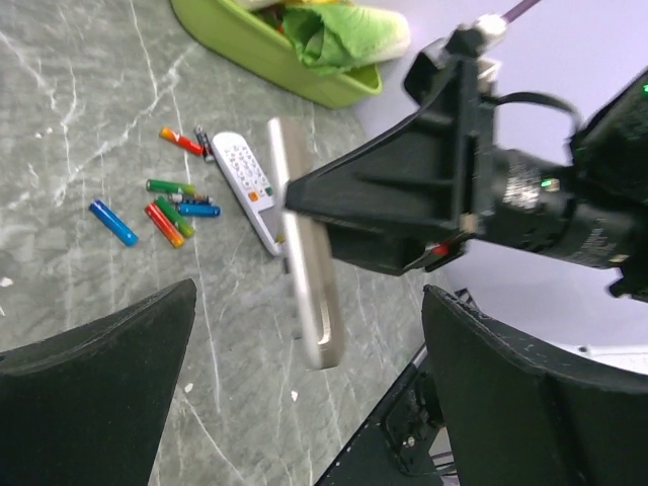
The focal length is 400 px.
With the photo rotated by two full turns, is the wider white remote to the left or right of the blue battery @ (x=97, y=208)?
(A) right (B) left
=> (A) right
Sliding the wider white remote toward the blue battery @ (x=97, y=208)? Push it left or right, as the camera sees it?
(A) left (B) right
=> (A) left
